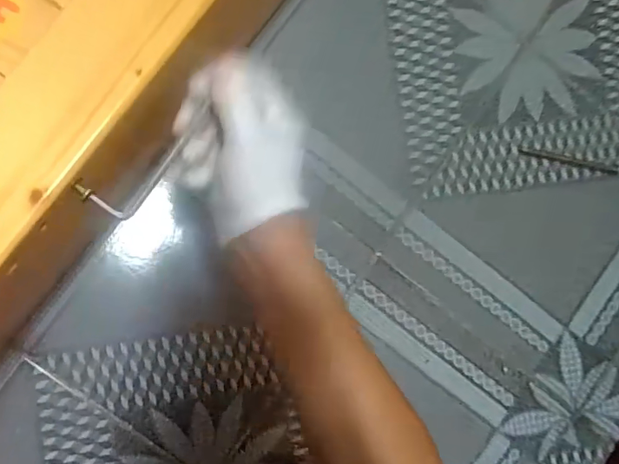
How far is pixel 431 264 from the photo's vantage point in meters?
0.583

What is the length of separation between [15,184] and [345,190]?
0.353 meters

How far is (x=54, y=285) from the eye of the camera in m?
0.463

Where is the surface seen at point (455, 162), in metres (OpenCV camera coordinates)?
(0.156, -0.076, 0.600)

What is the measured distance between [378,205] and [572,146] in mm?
248

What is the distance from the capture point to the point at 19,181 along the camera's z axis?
0.887 feet

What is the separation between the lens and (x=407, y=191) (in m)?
0.577

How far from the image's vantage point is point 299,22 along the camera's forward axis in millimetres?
556

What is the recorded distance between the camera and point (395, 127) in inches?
22.77

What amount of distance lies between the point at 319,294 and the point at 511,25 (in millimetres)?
474

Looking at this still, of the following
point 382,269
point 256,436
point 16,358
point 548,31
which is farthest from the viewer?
point 548,31

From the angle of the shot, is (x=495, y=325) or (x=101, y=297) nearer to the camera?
(x=101, y=297)

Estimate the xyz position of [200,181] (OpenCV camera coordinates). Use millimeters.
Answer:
(-71, -32, 315)

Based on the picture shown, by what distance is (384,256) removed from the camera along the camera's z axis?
56.8cm

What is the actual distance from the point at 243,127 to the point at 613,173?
1.723 feet

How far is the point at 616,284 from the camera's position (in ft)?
2.146

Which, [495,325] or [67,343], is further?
[495,325]

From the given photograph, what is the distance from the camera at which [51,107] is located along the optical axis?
280mm

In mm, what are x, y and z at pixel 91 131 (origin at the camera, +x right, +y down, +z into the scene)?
(-131, -61, 285)

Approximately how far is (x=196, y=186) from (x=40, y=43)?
0.127 m

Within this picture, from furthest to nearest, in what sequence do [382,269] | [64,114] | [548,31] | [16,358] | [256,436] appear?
[548,31] > [382,269] > [256,436] > [16,358] > [64,114]

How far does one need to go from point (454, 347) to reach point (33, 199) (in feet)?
1.551

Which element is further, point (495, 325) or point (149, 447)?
point (495, 325)
